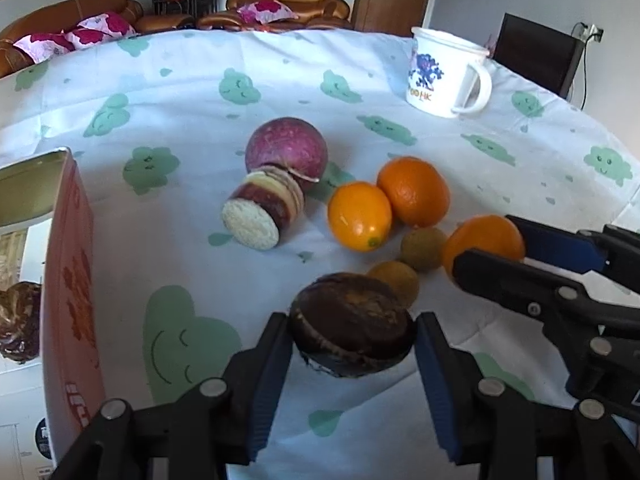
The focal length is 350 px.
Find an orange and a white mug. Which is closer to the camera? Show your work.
Orange: at (357, 205), depth ≈ 17.9 cm
White mug: at (446, 64), depth ≈ 35.2 cm
Comparison: 17.9 < 35.2
Closer: orange
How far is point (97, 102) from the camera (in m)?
0.27
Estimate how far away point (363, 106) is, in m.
0.37
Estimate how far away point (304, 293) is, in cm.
11.5
